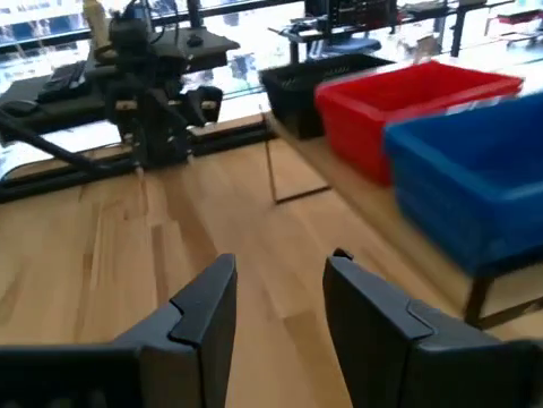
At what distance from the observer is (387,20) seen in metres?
2.50

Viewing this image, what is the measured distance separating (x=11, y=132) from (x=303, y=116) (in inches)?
22.36

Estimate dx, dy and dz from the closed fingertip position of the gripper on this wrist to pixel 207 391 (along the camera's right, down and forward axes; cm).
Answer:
(-1.4, 1.4, -4.7)

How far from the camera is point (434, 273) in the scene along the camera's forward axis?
9.87 inches

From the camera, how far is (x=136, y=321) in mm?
422

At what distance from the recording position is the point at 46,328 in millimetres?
420

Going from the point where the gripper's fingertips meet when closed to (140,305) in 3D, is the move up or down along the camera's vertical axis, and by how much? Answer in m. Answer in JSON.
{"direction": "down", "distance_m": 0.106}

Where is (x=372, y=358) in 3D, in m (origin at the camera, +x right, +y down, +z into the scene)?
(0.020, 0.031, 0.075)

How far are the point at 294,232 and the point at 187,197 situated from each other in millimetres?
219

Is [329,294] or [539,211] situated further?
[539,211]

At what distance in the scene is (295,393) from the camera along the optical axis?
1.113 ft

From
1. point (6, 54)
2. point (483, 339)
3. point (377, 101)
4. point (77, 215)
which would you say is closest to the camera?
point (483, 339)

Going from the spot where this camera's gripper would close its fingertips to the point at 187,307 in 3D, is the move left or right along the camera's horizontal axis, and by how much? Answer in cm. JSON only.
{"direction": "left", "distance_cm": 1.9}

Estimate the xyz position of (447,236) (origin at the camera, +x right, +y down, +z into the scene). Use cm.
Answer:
(11.8, 2.2, 25.3)

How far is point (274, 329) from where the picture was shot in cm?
40.1

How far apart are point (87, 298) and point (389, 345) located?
1.567 ft

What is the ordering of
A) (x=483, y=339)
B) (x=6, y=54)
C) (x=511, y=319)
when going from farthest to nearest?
(x=6, y=54) > (x=511, y=319) > (x=483, y=339)

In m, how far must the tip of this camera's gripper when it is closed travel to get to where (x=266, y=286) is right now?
0.35

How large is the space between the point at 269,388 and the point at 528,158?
11.98 inches

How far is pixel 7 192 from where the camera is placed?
0.69m

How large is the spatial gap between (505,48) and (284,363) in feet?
15.47

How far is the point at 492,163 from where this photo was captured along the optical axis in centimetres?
33.3

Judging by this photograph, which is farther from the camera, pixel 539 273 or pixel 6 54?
pixel 6 54

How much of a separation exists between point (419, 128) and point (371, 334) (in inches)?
9.69

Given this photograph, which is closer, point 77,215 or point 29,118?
point 77,215

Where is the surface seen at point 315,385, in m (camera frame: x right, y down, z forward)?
(0.040, 0.170, 0.345)

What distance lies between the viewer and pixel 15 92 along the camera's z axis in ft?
3.70
